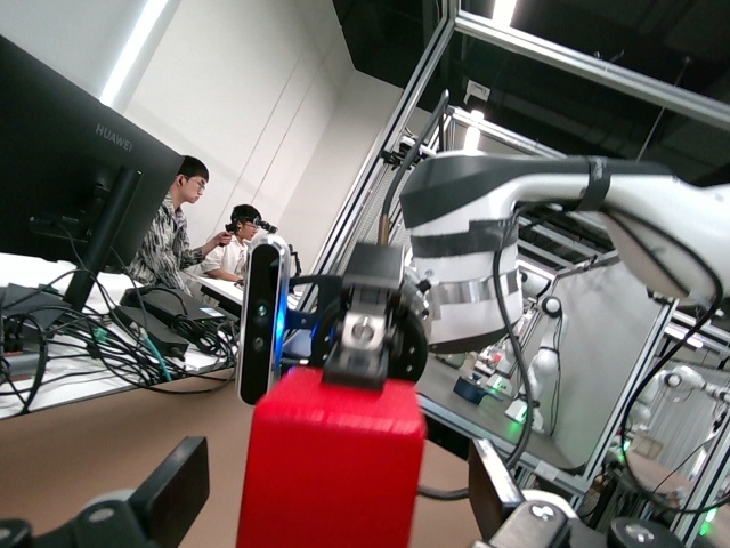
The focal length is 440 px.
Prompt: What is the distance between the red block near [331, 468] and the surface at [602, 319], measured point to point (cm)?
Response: Taking depth into account, the red block near [331, 468] and the surface at [602, 319] are 270.3 centimeters apart.

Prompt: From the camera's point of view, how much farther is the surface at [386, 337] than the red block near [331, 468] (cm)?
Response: The distance from the camera to the surface at [386, 337] exceeds that to the red block near [331, 468] by 5.2 centimeters.

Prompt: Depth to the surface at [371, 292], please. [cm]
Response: The estimated depth of the surface at [371, 292] from the camera is 18.7 centimeters.

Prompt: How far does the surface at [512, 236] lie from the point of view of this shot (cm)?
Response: From the lens, the surface at [512, 236] is about 26.0 centimeters away.

